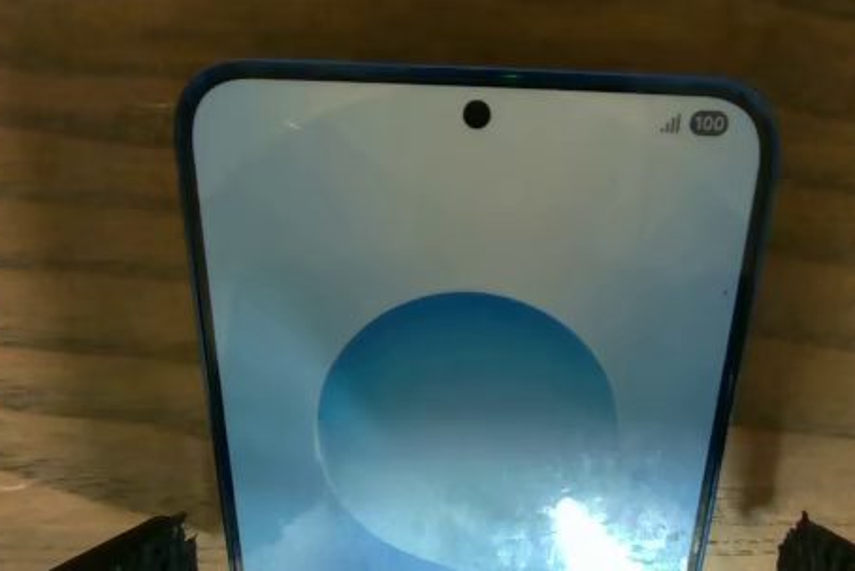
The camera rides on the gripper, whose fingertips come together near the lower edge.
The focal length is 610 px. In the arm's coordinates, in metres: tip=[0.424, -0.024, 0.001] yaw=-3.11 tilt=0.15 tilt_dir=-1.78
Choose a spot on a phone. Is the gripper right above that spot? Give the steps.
Phone: at (479, 230)
Where the gripper would land: (484, 551)
Gap right in the picture: about -0.001 m
Gap up in the picture: about 0.050 m
Picture right, in the arm's axes = (cos(yaw), sin(yaw)) = (cos(-3.11), sin(-3.11)) = (-1.000, -0.032)
Picture up, in the arm's axes = (-sin(yaw), cos(yaw)) = (0.032, -1.000)
Move = gap right * picture right + gap up * picture up = -0.001 * (-1.000, -0.032) + 0.050 * (0.032, -1.000) = (0.003, -0.050) m
Goal = tip + move = (0.424, -0.024) + (0.003, -0.050) = (0.427, -0.074) m
Distance to move = sqrt(0.003^2 + (-0.050)^2) = 0.050 m
Lined up (within 0.02 m)? 0.050 >= 0.02, so no
